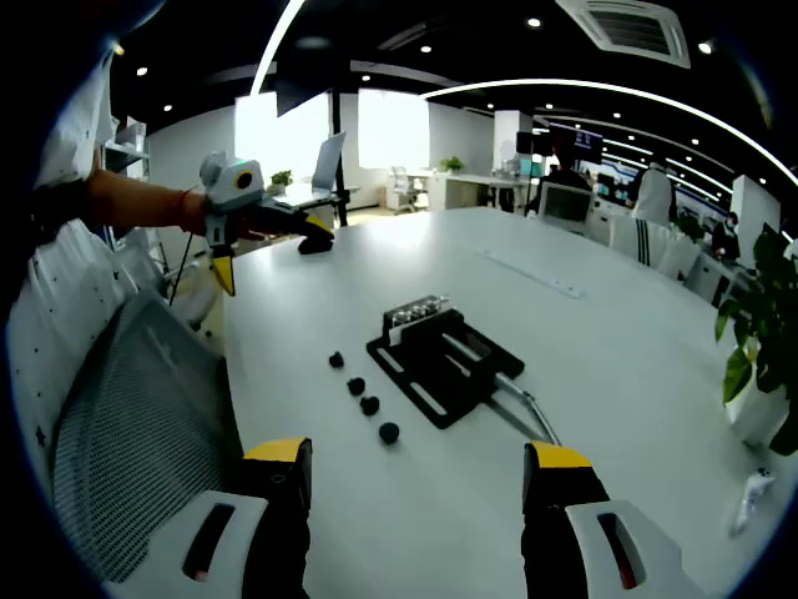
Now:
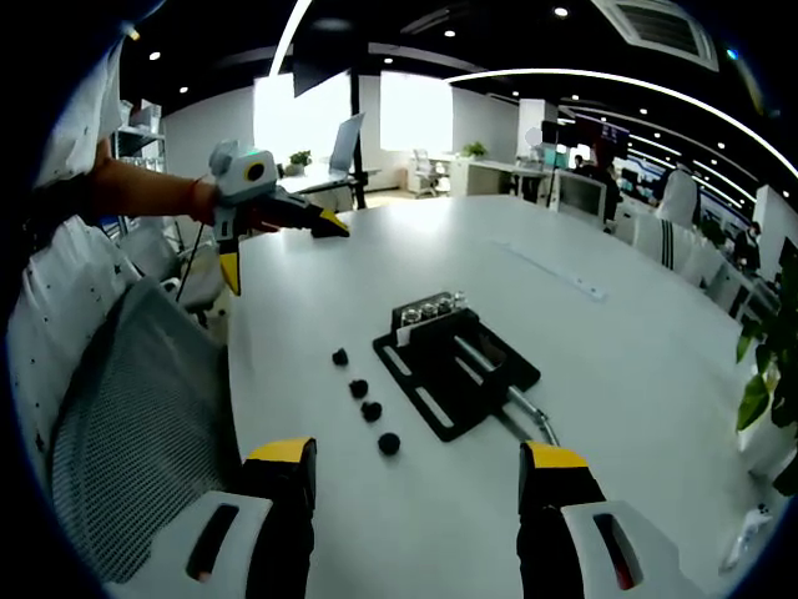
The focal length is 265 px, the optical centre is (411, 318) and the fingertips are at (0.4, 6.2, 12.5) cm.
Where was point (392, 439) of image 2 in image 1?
[391, 428]
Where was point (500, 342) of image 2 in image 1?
[484, 338]
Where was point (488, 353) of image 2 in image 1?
[474, 347]
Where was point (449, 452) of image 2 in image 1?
[445, 437]
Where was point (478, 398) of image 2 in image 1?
[468, 388]
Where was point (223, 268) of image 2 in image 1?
[217, 272]
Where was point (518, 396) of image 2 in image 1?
[505, 381]
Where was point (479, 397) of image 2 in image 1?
[469, 387]
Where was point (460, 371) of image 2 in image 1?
[451, 365]
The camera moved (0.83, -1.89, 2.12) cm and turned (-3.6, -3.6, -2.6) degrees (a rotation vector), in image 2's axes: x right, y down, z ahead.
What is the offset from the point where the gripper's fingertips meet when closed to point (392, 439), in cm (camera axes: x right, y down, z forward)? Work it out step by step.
In image 1: (391, 428)
Lens distortion: too large to triangulate
Depth by eye ~ 20.3 cm
Right of the camera ~ -1.6 cm
Down from the camera ~ 10.0 cm
From the fingertips = (right, down, depth) - fingertips = (-1.6, 10.0, 20.3) - (0.4, 6.2, 12.5) = (-2.0, 3.8, 7.8) cm
Between the fingers? no
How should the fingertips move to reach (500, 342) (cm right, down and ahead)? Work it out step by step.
In image 1: (484, 338)
Lens distortion: small
Corrected for the turn = (484, 338) rotated by (3.6, 3.6, 2.6) degrees = (501, 325)
Parallax in y = 325 - 342 = -17 px
Pixels from centre = 325 - 318 = 7 px
Depth = (focal length * move down - pixels from centre * move ahead) / parallax = (265 * (-1.89) - 7 * 2.12) / (-17) = (-500.85 - 14.84) / (-17) = -515.69 / (-17) = 30.3 cm
Right of the camera ~ 10.7 cm
Down from the camera ~ 2.8 cm
From the fingertips = (right, down, depth) - fingertips = (10.7, 2.8, 30.3) - (0.4, 6.2, 12.5) = (10.3, -3.4, 17.8) cm
Between the fingers? no
